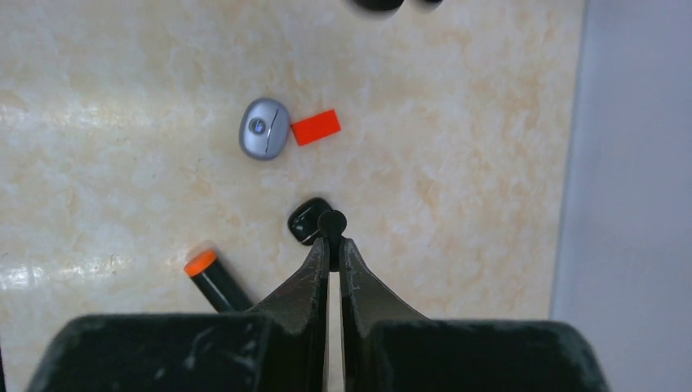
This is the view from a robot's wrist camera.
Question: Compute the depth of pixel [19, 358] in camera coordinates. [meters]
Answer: 0.327

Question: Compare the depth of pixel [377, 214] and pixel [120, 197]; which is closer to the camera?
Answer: pixel [120, 197]

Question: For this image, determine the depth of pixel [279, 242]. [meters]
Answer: 0.400

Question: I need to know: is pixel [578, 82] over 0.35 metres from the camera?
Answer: Yes.

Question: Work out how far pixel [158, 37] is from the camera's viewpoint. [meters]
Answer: 0.328

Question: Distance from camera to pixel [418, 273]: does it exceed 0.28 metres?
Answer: Yes.

